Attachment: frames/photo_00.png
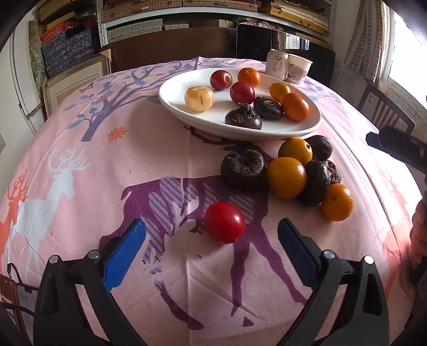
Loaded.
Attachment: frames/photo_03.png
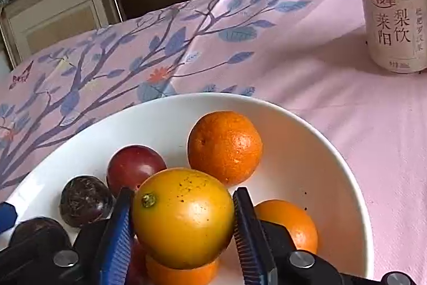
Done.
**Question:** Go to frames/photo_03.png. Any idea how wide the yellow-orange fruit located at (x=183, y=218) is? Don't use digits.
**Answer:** Three centimetres

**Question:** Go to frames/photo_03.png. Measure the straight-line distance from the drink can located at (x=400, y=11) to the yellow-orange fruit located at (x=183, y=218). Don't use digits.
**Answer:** Twenty-one centimetres

